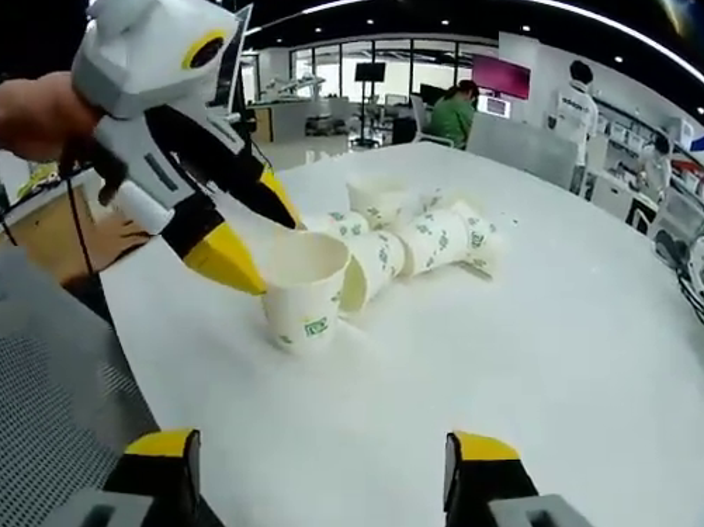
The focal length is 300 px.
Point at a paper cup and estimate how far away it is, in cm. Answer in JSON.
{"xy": [308, 262], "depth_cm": 23.9}
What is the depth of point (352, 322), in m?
0.275
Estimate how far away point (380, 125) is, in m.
4.420
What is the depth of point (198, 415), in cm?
19.8
